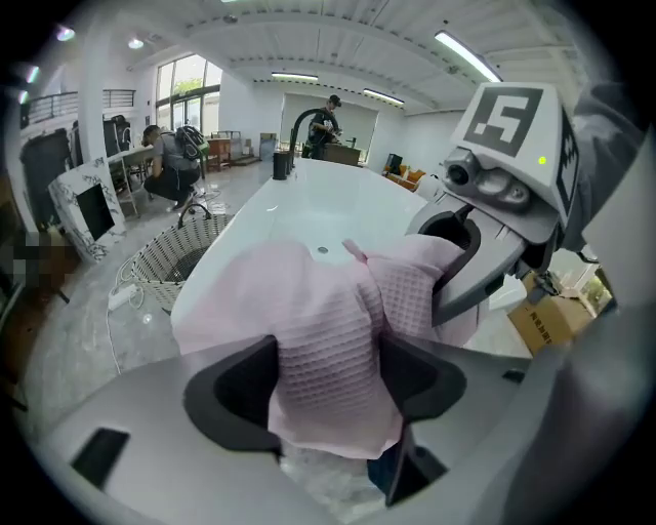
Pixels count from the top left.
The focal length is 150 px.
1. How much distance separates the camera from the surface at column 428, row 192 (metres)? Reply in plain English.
Close to 2.28 m.
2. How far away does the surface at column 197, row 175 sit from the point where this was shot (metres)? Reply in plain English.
The camera is 1.36 m from the surface at column 197, row 175.
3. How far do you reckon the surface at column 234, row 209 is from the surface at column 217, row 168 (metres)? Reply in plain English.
roughly 2.68 m
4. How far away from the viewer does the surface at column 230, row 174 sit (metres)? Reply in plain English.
The depth is 2.65 m.
